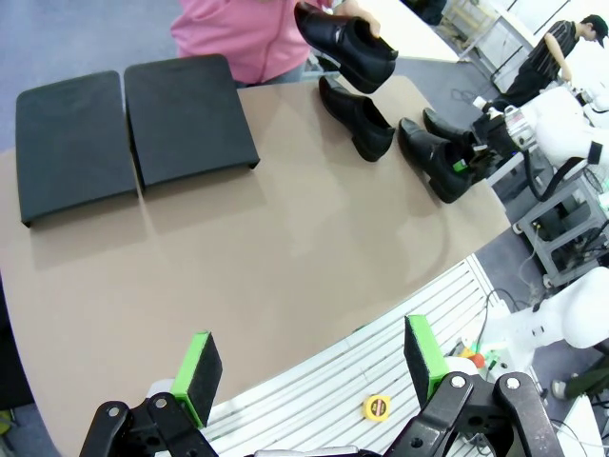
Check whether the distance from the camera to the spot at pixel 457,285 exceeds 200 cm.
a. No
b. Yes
a.
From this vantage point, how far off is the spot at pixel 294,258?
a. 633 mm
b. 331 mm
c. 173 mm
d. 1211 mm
a.
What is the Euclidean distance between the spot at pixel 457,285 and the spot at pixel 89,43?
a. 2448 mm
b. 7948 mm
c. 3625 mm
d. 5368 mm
a.
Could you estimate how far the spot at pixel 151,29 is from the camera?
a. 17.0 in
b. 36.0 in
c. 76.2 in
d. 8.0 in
c.
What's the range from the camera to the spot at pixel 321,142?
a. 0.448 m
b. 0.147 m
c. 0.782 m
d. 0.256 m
c.
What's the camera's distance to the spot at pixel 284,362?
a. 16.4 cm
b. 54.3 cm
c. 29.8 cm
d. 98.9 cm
b.
